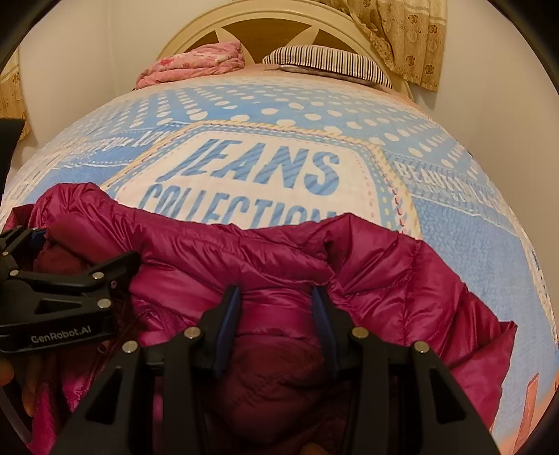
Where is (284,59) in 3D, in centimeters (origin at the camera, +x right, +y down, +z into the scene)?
(5.8, -87.1, 76.9)

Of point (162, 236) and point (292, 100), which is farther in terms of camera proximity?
point (292, 100)

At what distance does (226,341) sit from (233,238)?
2.37 inches

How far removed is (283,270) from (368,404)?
0.082m

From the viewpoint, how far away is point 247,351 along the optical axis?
8.6cm

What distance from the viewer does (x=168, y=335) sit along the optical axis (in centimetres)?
9.7

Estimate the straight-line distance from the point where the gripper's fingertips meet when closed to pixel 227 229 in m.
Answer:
0.051

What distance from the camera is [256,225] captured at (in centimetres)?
15.6

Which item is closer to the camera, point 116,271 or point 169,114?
point 116,271

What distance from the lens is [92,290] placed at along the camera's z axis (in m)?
0.078

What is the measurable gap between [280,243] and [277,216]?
0.150 ft

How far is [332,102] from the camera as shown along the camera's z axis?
40.7cm

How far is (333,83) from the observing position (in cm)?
64.3

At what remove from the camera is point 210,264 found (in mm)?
116

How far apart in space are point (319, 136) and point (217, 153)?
138mm

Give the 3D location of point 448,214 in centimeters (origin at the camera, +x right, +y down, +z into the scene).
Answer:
(19.1, -2.7, 17.5)

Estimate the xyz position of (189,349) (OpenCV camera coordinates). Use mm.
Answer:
(-29, 38, 64)

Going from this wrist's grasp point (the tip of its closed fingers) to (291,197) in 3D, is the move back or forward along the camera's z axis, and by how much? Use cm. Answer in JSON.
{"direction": "forward", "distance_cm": 4.7}

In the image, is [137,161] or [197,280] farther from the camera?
[137,161]

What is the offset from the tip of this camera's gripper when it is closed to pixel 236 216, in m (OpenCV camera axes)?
(-0.029, -0.054, 0.033)

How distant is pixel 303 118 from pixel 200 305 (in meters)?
0.318

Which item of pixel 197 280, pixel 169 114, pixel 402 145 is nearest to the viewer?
pixel 197 280

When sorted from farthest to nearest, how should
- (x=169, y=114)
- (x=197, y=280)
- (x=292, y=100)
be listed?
1. (x=292, y=100)
2. (x=169, y=114)
3. (x=197, y=280)

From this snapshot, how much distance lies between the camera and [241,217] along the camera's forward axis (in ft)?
0.529

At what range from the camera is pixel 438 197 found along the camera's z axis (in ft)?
0.637

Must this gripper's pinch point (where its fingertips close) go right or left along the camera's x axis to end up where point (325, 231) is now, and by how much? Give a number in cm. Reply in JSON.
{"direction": "right", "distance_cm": 3.0}

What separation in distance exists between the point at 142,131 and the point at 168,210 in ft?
0.804
